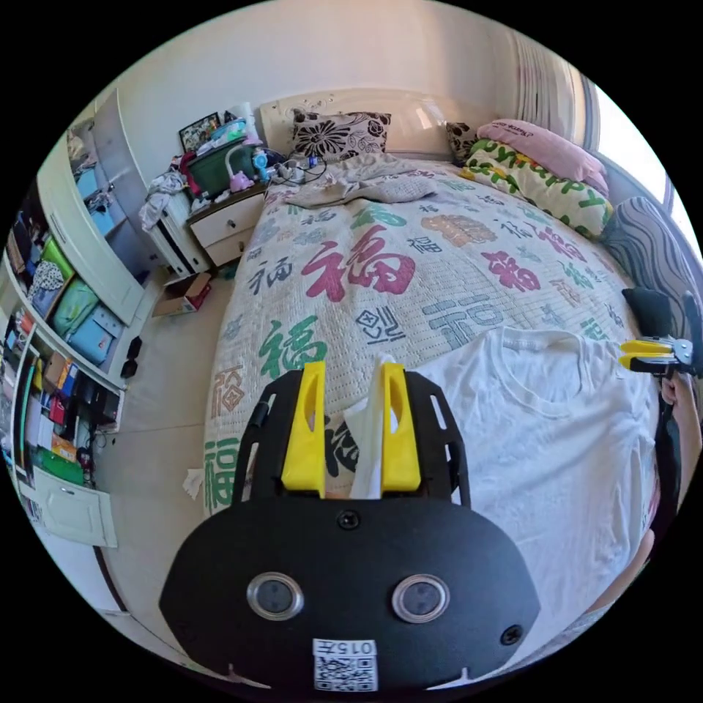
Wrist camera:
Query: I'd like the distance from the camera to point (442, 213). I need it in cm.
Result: Point (442, 213) has a depth from the camera of 47.0 centimetres.
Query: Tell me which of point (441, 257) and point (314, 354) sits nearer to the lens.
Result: Weighing point (441, 257) against point (314, 354) for camera distance, the nearer is point (314, 354).
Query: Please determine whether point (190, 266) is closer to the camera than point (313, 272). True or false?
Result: false
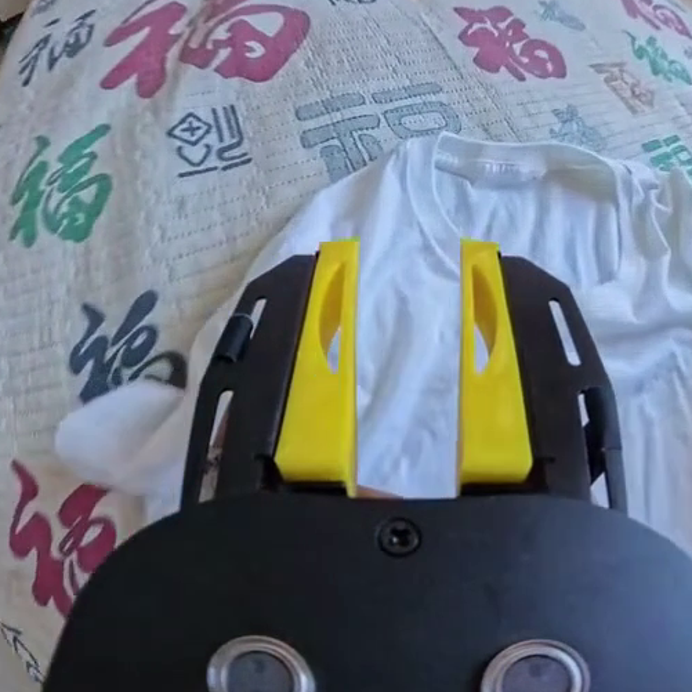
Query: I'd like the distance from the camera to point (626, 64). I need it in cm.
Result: Point (626, 64) has a depth from the camera of 28.5 centimetres.
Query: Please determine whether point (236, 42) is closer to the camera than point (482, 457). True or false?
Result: false
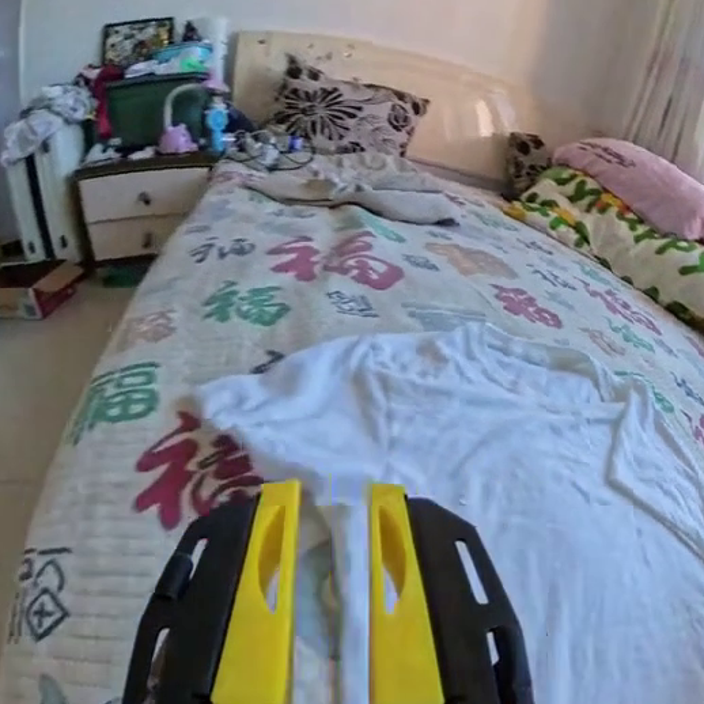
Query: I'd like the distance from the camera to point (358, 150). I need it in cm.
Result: Point (358, 150) has a depth from the camera of 148.3 centimetres.
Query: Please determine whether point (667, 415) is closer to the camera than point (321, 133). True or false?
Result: true
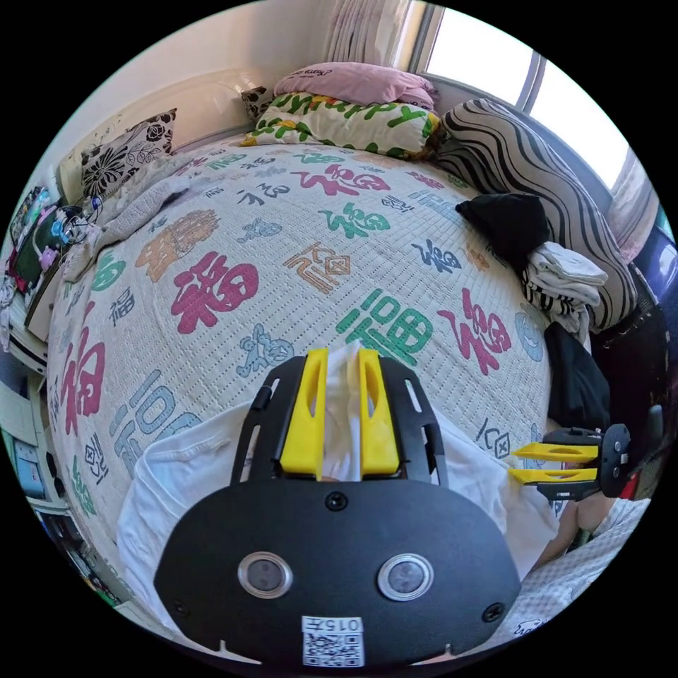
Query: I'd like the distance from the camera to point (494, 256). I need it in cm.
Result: Point (494, 256) has a depth from the camera of 32.2 centimetres.
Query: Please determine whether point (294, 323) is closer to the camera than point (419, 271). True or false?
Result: true
